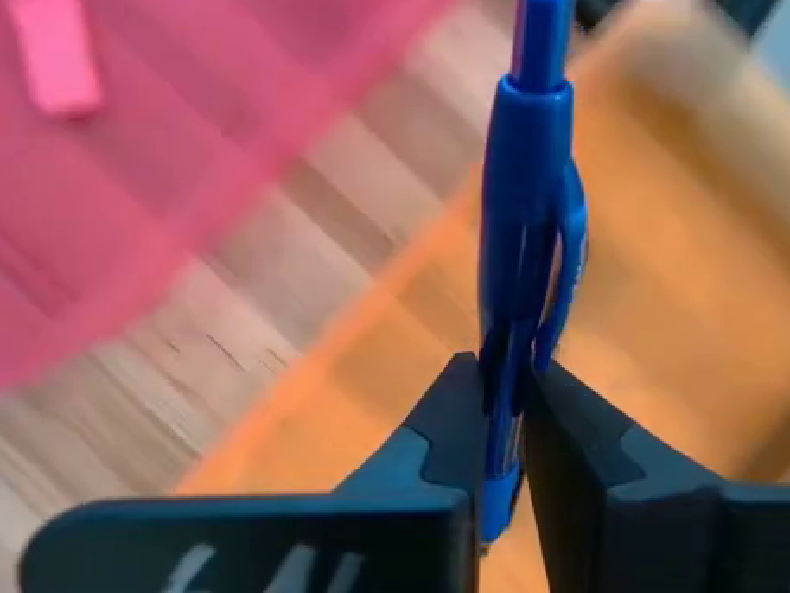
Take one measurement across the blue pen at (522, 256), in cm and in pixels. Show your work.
Actual size ~ 1.6 cm
Endpoints: (479, 256), (585, 256)
Size in pixels = 585 - 479 = 106 px
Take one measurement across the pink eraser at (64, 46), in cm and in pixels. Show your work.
Actual size ~ 2.5 cm
Endpoints: (23, 57), (89, 41)
Size in pixels = sqrt((89 - 23)**2 + (57 - 41)**2) = 68 px
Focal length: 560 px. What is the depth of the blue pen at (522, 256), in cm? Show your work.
Distance from the camera = focal length * actual size / size in pixels = 560 * 1.6 / 106 = 8.5 cm
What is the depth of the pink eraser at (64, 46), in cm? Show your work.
Distance from the camera = focal length * actual size / size in pixels = 560 * 2.5 / 68 = 20.6 cm
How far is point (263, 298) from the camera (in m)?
0.238
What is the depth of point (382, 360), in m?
0.242
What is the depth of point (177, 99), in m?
0.234
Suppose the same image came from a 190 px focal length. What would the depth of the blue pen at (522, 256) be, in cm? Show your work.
Distance from the camera = focal length * actual size / size in pixels = 190 * 1.6 / 106 = 2.9 cm
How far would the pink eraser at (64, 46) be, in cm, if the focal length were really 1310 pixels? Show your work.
Distance from the camera = focal length * actual size / size in pixels = 1310 * 2.5 / 68 = 48.2 cm
